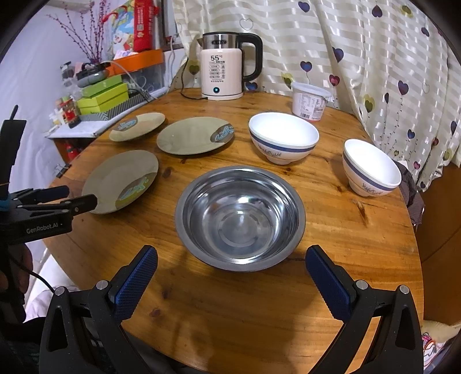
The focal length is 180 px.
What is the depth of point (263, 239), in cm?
18.7
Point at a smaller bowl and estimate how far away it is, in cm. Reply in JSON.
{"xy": [295, 137], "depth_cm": 27.5}
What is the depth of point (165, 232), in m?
0.20
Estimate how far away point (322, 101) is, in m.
0.36
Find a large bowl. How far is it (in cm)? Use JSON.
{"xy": [241, 218], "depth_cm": 20.4}
